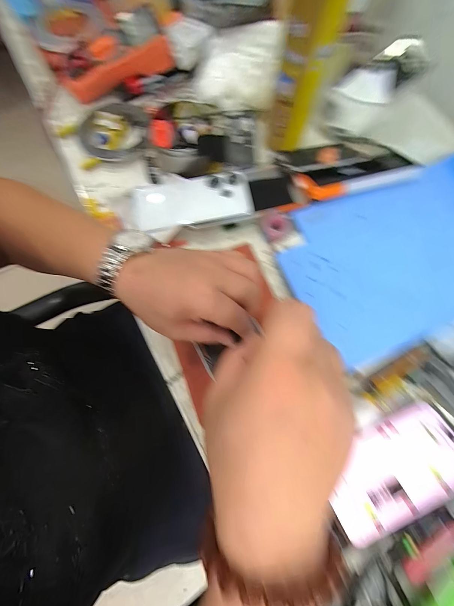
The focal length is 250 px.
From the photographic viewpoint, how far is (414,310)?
1.092 feet

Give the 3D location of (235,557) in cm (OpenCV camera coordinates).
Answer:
(0.4, 12.8, 12.9)

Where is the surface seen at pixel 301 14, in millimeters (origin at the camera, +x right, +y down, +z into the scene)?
(80, -312, 277)

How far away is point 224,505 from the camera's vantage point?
0.452 ft

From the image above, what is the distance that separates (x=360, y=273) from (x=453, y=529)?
29.4cm

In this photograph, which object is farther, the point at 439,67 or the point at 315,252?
the point at 439,67

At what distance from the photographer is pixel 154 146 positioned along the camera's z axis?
1.171ft

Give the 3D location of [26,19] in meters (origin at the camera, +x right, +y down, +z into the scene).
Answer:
(-0.417, -0.588, 0.529)

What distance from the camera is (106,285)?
0.245 meters

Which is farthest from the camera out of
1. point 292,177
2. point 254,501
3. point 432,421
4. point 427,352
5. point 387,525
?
point 292,177

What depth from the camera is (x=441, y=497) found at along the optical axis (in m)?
0.253

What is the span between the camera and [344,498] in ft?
0.877

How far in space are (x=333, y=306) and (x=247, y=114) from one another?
295 mm

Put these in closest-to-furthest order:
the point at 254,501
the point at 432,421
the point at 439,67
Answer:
the point at 254,501 < the point at 432,421 < the point at 439,67

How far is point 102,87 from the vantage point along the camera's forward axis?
0.431 m

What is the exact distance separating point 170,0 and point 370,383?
685 mm

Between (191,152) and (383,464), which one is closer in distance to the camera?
(383,464)

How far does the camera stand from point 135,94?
43.9 cm

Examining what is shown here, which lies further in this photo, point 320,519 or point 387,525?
point 387,525

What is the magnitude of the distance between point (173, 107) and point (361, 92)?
29.0cm

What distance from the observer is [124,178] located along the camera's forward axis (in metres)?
0.396

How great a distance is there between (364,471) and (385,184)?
1.196 feet

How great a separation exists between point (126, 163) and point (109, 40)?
0.195 m
